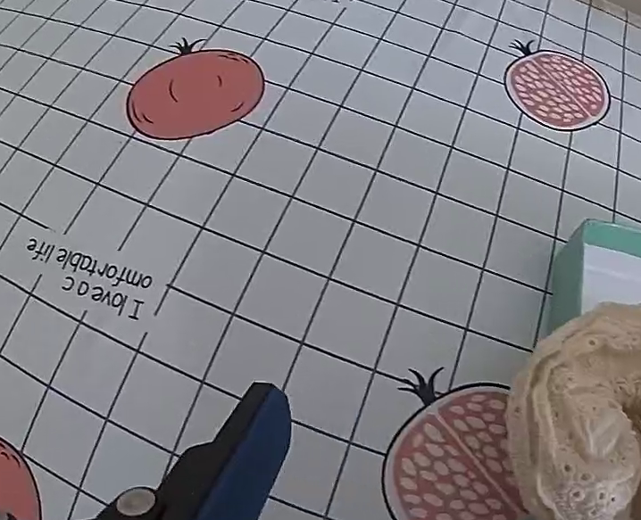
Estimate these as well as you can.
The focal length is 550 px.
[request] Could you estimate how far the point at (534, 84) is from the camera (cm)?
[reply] About 27.6 cm
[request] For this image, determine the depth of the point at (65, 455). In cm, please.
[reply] About 18.1 cm
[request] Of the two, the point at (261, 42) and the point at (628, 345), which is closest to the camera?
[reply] The point at (628, 345)
